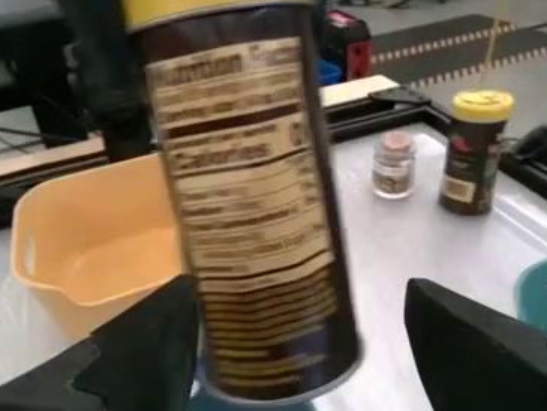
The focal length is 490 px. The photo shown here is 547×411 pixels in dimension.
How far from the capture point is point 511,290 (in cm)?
38.0

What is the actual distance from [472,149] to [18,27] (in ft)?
2.163

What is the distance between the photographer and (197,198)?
0.116 m

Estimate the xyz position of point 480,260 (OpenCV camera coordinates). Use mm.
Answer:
(174, 46, 412)

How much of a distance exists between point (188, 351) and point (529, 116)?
107.17 inches

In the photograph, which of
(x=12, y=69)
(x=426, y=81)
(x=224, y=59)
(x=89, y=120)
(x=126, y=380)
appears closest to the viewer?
(x=126, y=380)

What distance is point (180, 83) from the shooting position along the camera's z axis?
10.8 cm

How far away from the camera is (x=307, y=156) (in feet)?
0.379

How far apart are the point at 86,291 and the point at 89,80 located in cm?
19.0

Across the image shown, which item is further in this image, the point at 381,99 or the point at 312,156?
the point at 381,99

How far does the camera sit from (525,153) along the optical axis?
51.0 centimetres

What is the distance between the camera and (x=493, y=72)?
292.7 centimetres

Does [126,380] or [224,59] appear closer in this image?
[126,380]

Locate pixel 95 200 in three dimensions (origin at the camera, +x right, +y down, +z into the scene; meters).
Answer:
(-0.160, -0.005, 0.431)

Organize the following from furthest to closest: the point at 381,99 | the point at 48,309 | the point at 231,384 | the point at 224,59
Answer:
the point at 381,99, the point at 48,309, the point at 231,384, the point at 224,59

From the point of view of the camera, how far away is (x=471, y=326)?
0.080 meters

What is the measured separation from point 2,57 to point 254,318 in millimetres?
824

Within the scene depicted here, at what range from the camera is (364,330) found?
359 millimetres

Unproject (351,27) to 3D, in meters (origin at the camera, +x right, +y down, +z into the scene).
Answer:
(0.424, -0.969, 2.671)

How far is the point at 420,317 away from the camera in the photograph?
0.098m

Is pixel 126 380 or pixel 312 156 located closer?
pixel 126 380

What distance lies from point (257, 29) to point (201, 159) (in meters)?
0.031

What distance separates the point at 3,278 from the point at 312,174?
16.37 inches
